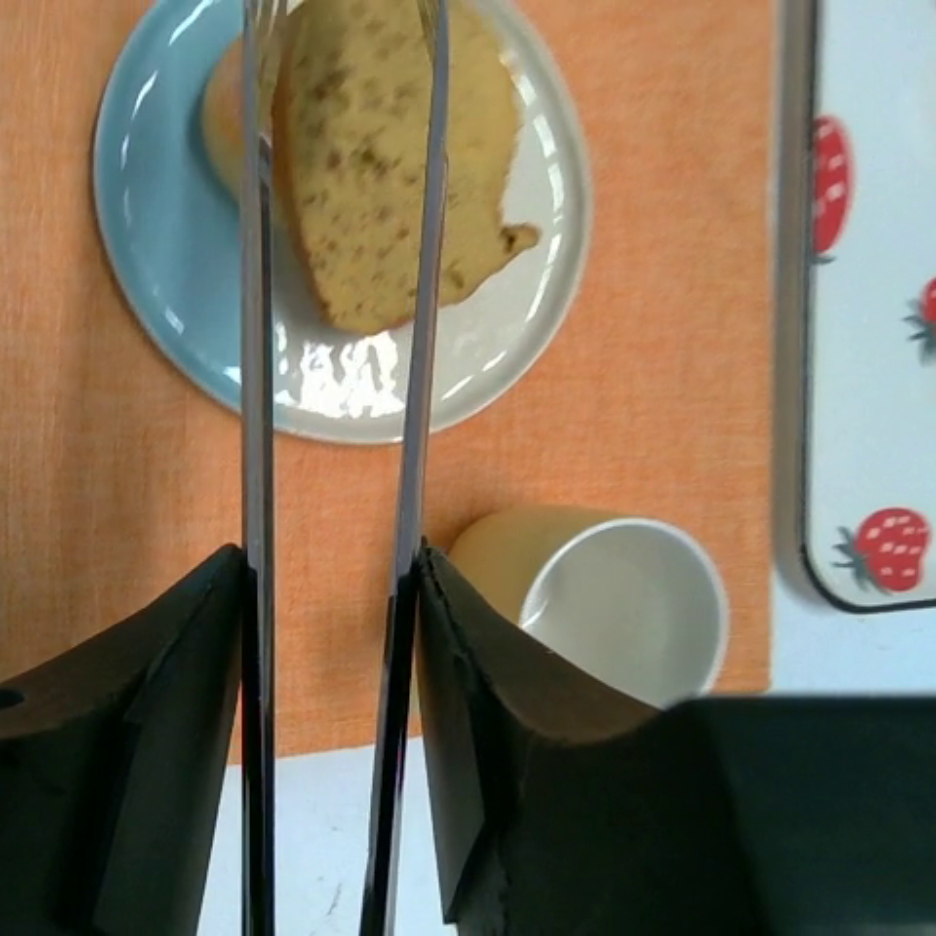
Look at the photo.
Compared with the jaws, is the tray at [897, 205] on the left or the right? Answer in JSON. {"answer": "right"}
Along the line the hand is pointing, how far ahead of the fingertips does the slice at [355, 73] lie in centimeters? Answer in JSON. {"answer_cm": 17.6}
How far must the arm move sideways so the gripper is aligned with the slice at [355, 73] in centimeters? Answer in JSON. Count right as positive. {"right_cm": 0.3}
